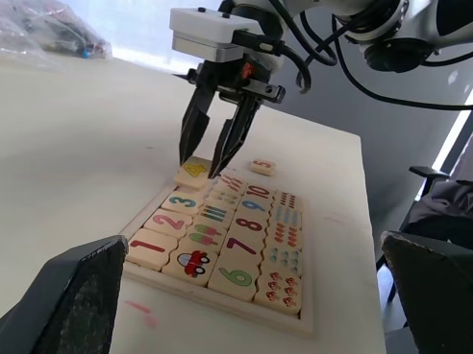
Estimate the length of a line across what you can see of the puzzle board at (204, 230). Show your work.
Actual span ≈ 12.9 cm
Edge pixels: (143, 210), (310, 266)
Apparent span = sqrt((310 - 143)^2 + (266 - 210)^2) = 176 px
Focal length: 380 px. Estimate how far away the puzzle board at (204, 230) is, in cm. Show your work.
Depth = focal length * actual span / apparent span = 380 * 12.9 / 176 = 27.9 cm
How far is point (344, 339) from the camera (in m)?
0.218
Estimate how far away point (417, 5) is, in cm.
37.5
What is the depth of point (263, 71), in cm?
31.4
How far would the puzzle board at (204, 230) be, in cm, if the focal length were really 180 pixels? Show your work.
Depth = focal length * actual span / apparent span = 180 * 12.9 / 176 = 13.2 cm
